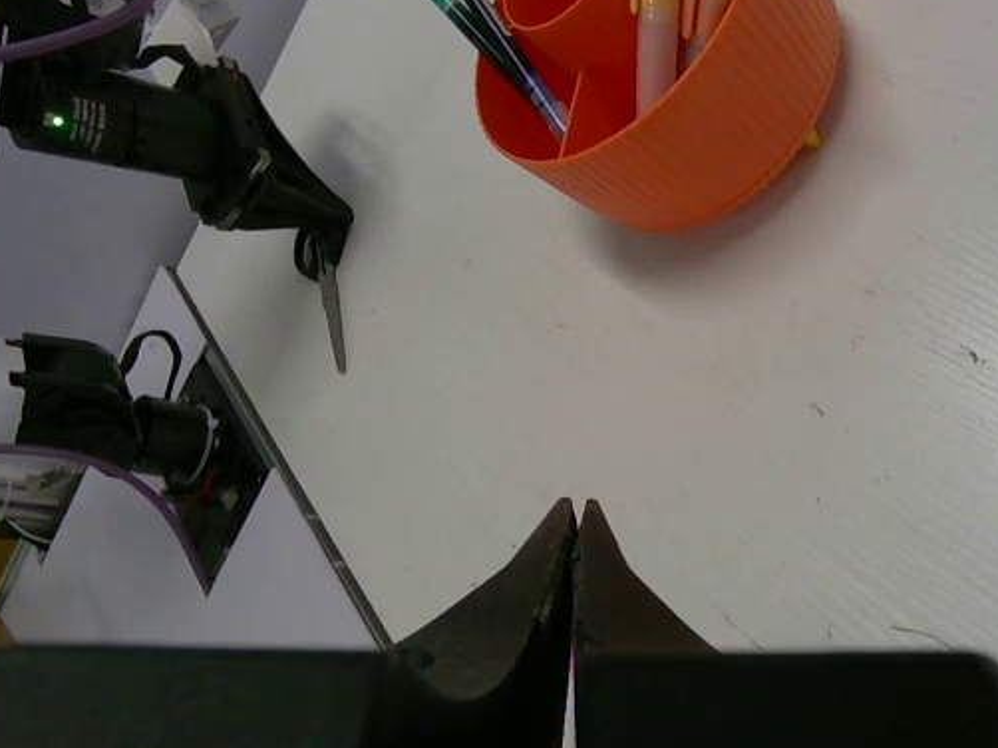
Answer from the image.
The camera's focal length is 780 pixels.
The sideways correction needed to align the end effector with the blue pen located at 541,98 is 2.6cm to the left.
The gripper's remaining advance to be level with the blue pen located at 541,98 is 25.3cm.
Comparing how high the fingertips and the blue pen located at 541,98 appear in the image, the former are lower.
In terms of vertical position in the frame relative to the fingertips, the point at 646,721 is further down.
